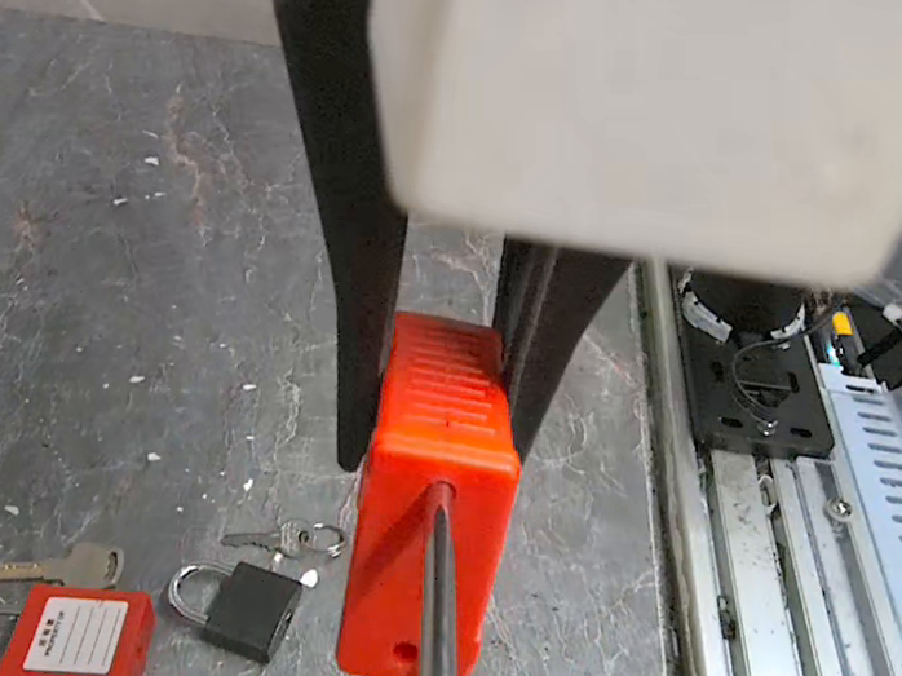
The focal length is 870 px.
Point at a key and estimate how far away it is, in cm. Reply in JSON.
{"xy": [91, 566], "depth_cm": 36.2}
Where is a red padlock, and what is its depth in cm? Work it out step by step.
Position in the image: (443, 437)
Edges: (361, 487), (509, 520)
Apparent size = √((509 − 361)² + (520 − 487)²) = 152 px
True size ≈ 2.0 cm
Depth = focal length × true size ÷ apparent size = 870 × 2.0 ÷ 152 = 11.4 cm
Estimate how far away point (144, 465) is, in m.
0.403
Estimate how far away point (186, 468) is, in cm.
40.5
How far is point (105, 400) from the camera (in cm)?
43.0
